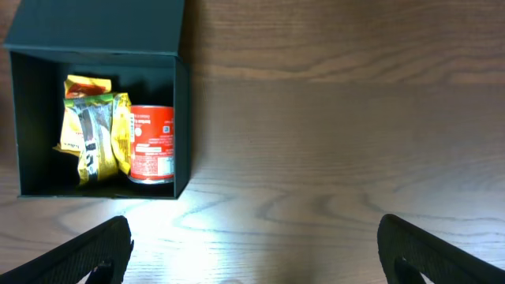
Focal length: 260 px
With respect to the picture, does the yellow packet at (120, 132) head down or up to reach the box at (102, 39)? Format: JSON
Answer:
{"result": "up"}
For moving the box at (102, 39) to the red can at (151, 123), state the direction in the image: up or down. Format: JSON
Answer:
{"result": "down"}
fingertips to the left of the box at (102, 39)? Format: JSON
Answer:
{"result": false}
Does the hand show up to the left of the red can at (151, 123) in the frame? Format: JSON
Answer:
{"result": false}
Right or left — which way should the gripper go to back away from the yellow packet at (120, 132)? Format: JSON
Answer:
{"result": "right"}
